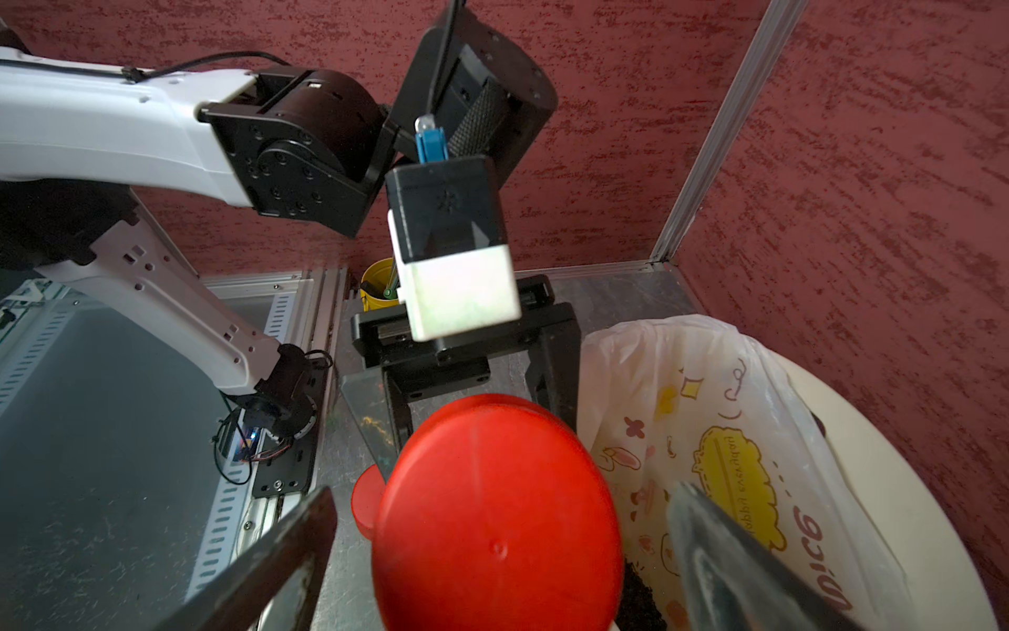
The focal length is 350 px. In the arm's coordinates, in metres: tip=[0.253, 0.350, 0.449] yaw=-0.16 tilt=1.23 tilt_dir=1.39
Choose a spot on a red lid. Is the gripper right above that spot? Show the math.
Red lid: pixel (495, 544)
Spot straight below the gripper: (500, 511)
Gap right in the picture ~ -0.002 m
Gap up in the picture ~ -0.008 m
Picture right, in the arm's axes = (cos(yaw), sin(yaw)) = (cos(-0.16), sin(-0.16)) = (0.987, -0.159)
Picture up, in the arm's axes = (-sin(yaw), cos(yaw)) = (0.159, 0.987)
Move = gap right * picture right + gap up * picture up = -0.002 * (0.987, -0.159) + (-0.008) * (0.159, 0.987) = (-0.003, -0.008) m
Target = tip + move = (0.253, 0.350) + (-0.003, -0.008) = (0.250, 0.342) m
Distance to move = sqrt((-0.003)**2 + (-0.008)**2) = 0.009 m
Lined up (within 0.02 m)? 0.009 < 0.02, so yes
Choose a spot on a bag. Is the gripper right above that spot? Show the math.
Bag: pixel (691, 410)
Spot straight below the gripper: (500, 511)
Gap right in the picture ~ 0.191 m
Gap up in the picture ~ 0.138 m
Picture right, in the arm's axes = (cos(yaw), sin(yaw)) = (cos(-0.16), sin(-0.16)) = (0.987, -0.159)
Picture up, in the arm's axes = (-sin(yaw), cos(yaw)) = (0.159, 0.987)
Move = gap right * picture right + gap up * picture up = 0.191 * (0.987, -0.159) + 0.138 * (0.159, 0.987) = (0.210, 0.106) m
Target = tip + move = (0.253, 0.350) + (0.210, 0.106) = (0.463, 0.456) m
Distance to move = sqrt(0.210**2 + 0.106**2) = 0.235 m
Lined up (within 0.02 m)? 0.235 >= 0.02, so no
